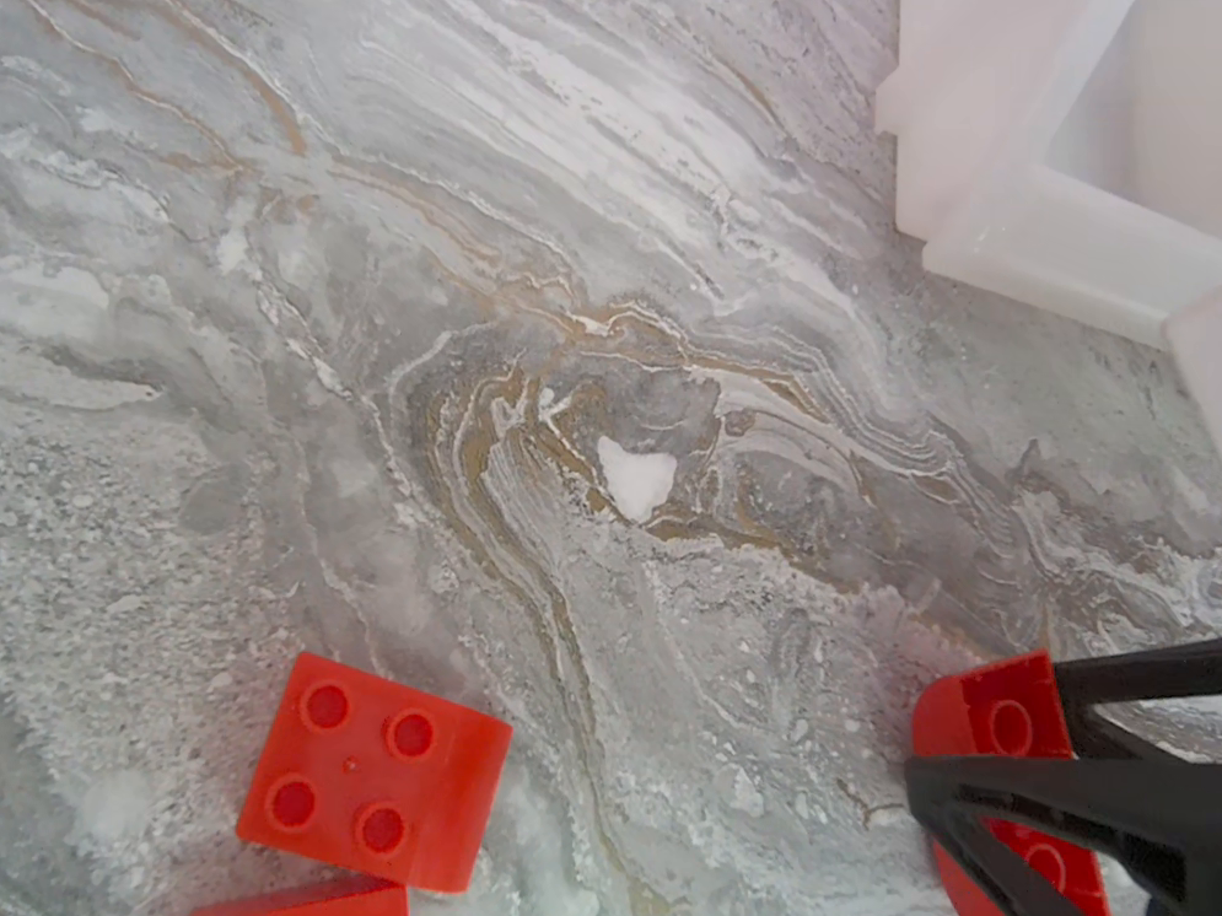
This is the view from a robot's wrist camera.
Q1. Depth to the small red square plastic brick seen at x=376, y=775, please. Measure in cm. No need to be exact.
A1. 15 cm

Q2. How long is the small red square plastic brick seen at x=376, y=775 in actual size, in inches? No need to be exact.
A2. 2 in

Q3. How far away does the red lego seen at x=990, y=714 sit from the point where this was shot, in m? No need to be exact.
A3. 0.20 m

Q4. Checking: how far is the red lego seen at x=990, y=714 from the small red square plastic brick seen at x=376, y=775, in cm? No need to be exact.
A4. 15 cm

